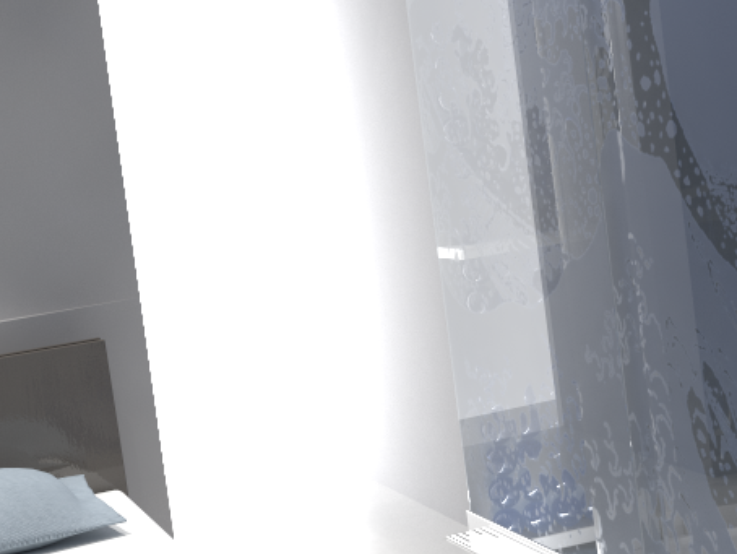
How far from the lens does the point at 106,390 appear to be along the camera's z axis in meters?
3.89

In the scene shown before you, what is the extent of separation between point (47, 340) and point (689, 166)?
1.86 meters

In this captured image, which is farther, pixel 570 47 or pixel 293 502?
pixel 293 502

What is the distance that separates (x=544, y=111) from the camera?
3.71m

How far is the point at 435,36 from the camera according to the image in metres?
4.23

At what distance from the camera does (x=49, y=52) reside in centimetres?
400

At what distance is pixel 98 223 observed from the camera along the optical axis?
4.08 meters

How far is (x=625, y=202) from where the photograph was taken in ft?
11.1

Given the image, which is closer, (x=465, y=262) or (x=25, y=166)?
(x=25, y=166)

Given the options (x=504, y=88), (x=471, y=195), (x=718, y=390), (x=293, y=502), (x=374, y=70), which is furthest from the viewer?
(x=293, y=502)

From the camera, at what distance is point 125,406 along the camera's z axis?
413cm

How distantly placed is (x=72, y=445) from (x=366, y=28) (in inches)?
69.0

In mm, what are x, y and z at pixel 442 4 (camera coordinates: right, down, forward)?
(210, -783, 4152)

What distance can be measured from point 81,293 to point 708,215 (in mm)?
1820

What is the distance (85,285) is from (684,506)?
1.75 metres

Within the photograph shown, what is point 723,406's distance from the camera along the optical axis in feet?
10.4

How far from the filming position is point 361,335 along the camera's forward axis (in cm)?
525

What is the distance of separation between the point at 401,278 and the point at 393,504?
0.80 metres

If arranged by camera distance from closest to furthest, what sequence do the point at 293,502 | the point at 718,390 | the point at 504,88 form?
the point at 718,390, the point at 504,88, the point at 293,502

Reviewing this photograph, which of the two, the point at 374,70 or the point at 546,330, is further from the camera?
the point at 374,70

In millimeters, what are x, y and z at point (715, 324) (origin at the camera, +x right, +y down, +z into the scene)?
(731, 99, 3149)

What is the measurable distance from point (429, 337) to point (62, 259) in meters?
1.26

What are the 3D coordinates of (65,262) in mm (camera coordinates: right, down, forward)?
(-864, -41, 4054)
